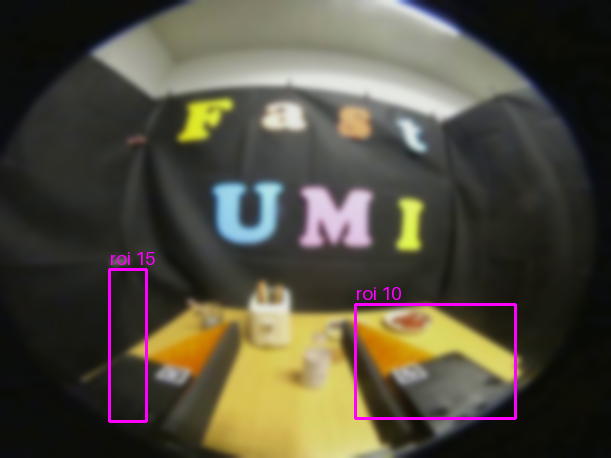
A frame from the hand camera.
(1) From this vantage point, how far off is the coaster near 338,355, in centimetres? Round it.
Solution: 49 cm.
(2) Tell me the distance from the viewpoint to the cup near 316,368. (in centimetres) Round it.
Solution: 32 cm.
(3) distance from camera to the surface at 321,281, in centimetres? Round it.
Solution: 94 cm.
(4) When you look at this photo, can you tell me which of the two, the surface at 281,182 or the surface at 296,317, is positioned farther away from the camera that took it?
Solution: The surface at 281,182.
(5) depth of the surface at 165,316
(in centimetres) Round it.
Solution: 79 cm.
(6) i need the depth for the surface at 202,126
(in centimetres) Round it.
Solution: 84 cm.
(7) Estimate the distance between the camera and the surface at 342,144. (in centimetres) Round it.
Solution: 96 cm.
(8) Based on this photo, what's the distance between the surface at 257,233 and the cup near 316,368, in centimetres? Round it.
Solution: 69 cm.
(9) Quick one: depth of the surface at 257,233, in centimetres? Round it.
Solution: 90 cm.
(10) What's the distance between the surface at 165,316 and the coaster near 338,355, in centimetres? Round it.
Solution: 86 cm.
